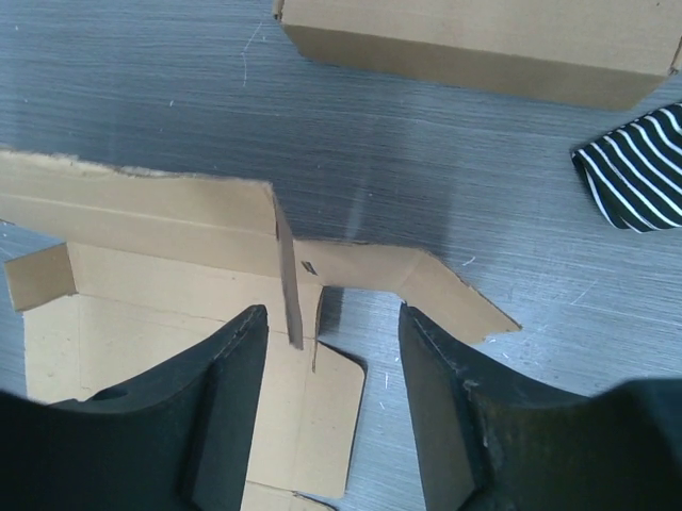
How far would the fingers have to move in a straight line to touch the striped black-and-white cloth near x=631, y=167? 275 millimeters
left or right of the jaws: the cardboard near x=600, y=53 right
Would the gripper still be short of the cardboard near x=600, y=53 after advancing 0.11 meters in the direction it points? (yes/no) yes
